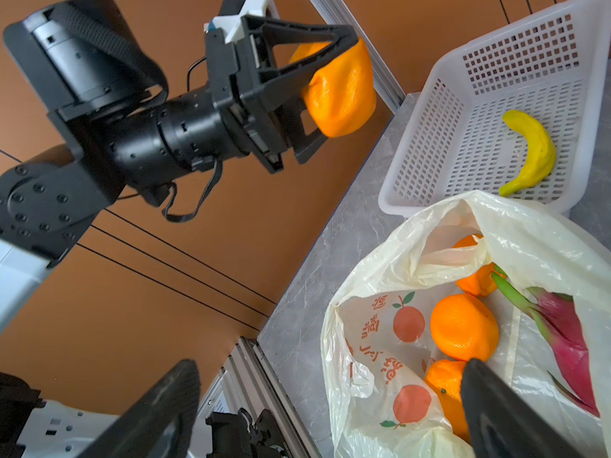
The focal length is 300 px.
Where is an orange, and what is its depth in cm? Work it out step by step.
Location: (464, 328)
Endpoints: (450, 356), (478, 300)
Apparent span = sqrt((478 - 450)^2 + (356 - 300)^2) = 63 px
Actual span: about 7.0 cm
Depth = focal length * actual span / apparent span = 300 * 7.0 / 63 = 33.3 cm
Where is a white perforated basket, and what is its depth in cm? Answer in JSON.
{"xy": [532, 68], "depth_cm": 51.7}
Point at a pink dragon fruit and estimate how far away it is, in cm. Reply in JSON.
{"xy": [553, 312], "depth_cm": 28.4}
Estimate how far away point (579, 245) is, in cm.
17.4
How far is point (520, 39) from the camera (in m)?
0.501
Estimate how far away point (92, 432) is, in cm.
32.1
